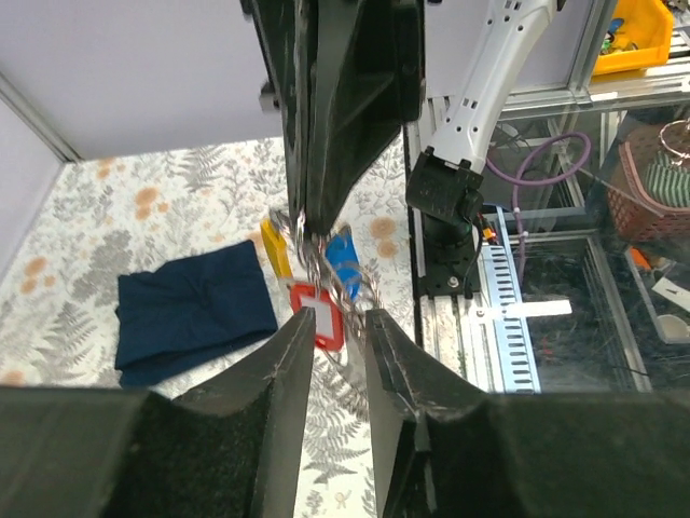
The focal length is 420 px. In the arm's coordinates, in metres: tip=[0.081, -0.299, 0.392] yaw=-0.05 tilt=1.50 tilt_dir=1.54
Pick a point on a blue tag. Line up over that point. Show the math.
Blue tag: pixel (341, 253)
Where the gripper would land: (397, 481)
Gap right in the picture: about 0.000 m
Gap up in the picture: about 0.031 m
Picture right, in the arm's axes = (cos(yaw), sin(yaw)) = (cos(-0.05), sin(-0.05)) = (0.999, -0.050)
Picture up, in the arm's axes = (-sin(yaw), cos(yaw)) = (0.050, 0.999)
Move = gap right * picture right + gap up * picture up = 0.000 * (0.999, -0.050) + 0.031 * (0.050, 0.999) = (0.002, 0.031) m
New position = tip + move = (0.081, -0.299) + (0.002, 0.031) = (0.083, -0.268) m
Length of the move = sqrt(0.002^2 + 0.031^2) = 0.031 m
Lined up already (within 0.02 m)? 0.031 >= 0.02, so no
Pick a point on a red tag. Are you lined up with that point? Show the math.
Red tag: pixel (327, 310)
Where the gripper would land: (397, 481)
Gap right in the picture: about -0.006 m
Gap up in the picture: about 0.009 m
Picture right, in the arm's axes = (cos(yaw), sin(yaw)) = (cos(-0.05), sin(-0.05)) = (0.999, -0.050)
Picture up, in the arm's axes = (-sin(yaw), cos(yaw)) = (0.050, 0.999)
Move = gap right * picture right + gap up * picture up = -0.006 * (0.999, -0.050) + 0.009 * (0.050, 0.999) = (-0.006, 0.009) m
New position = tip + move = (0.081, -0.299) + (-0.006, 0.009) = (0.075, -0.290) m
Length of the move = sqrt((-0.006)^2 + 0.009^2) = 0.011 m
Lined up (within 0.02 m)? 0.011 < 0.02, so yes
